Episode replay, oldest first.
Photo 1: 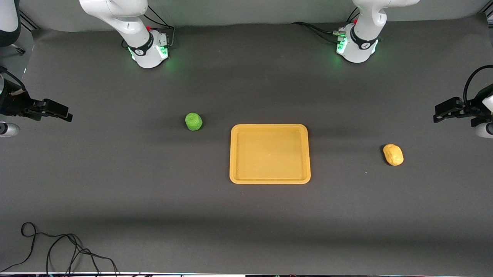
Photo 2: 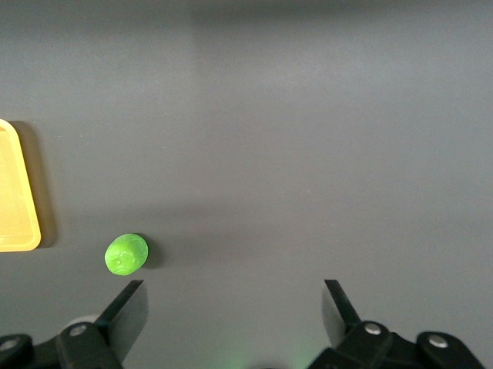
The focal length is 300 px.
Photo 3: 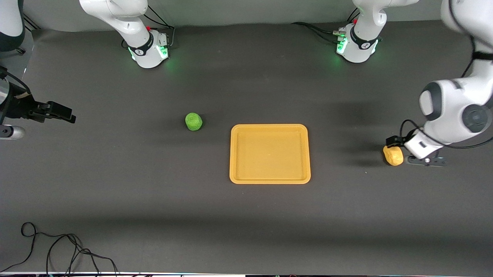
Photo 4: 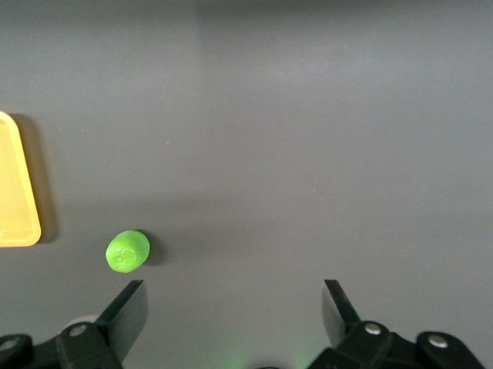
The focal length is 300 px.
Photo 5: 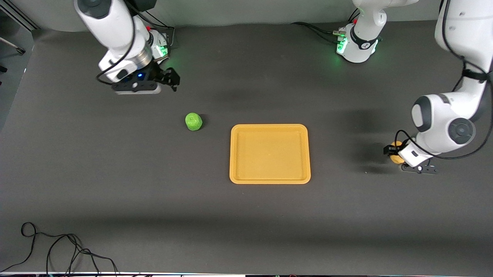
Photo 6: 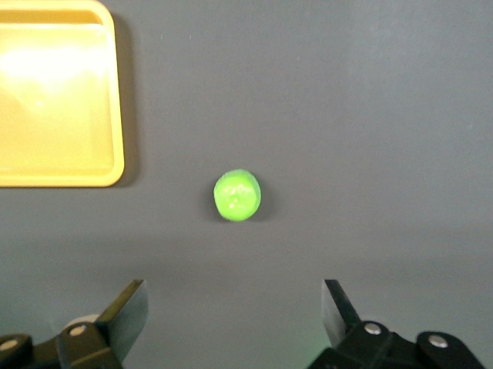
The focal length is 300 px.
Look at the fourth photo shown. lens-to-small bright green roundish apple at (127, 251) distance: 553 mm
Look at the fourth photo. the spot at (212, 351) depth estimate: 676 mm
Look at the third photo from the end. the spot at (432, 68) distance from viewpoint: 519 mm
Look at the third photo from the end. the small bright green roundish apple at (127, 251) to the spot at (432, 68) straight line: 642 mm
